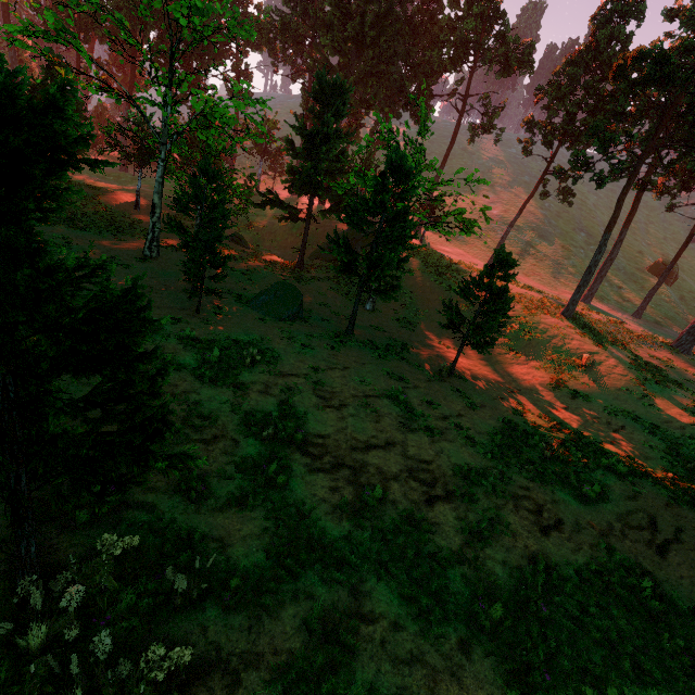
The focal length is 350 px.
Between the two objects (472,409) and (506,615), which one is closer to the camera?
(506,615)

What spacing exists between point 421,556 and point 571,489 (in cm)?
654

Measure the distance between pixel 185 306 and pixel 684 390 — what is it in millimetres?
26536

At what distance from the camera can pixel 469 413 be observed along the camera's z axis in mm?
13633

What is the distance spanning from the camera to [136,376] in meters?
3.90

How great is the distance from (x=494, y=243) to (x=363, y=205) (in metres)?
38.2

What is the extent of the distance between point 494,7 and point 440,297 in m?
29.3

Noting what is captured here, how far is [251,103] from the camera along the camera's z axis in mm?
17016

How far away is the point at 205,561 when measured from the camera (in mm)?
5703

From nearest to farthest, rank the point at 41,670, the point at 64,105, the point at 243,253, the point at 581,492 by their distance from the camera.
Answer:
the point at 64,105 → the point at 41,670 → the point at 581,492 → the point at 243,253

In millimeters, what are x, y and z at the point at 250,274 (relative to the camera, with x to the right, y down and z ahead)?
(-5935, -4476, 21219)

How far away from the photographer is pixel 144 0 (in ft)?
43.3

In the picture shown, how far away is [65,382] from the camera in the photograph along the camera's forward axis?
873 cm

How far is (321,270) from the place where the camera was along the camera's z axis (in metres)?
29.1

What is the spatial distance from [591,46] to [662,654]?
42798 millimetres

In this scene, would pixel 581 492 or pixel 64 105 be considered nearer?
pixel 64 105

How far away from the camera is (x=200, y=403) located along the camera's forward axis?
9578 millimetres

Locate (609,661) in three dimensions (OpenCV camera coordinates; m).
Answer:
(4.54, 5.44, 6.01)

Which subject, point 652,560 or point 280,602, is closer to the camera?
point 280,602

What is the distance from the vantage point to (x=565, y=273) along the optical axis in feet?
149

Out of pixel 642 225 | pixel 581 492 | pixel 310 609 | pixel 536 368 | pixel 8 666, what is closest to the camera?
pixel 8 666

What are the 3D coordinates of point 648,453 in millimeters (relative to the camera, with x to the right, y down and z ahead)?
(11165, 3923, 12875)

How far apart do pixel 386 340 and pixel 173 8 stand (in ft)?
55.8
